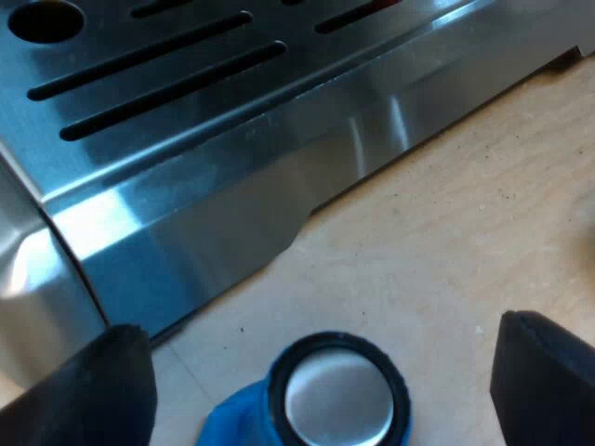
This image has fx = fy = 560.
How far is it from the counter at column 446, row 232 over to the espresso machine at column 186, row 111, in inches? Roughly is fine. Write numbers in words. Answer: four inches
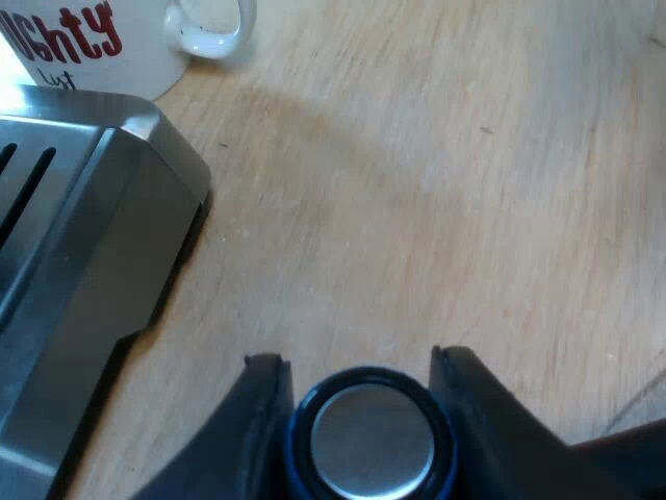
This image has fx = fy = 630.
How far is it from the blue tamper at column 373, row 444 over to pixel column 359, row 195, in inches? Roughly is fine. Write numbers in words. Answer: six inches
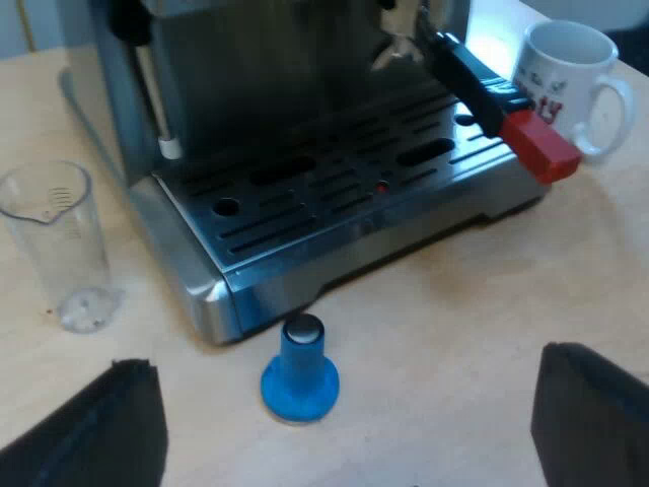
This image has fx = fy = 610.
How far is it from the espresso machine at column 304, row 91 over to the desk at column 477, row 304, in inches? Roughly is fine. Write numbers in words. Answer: eight inches
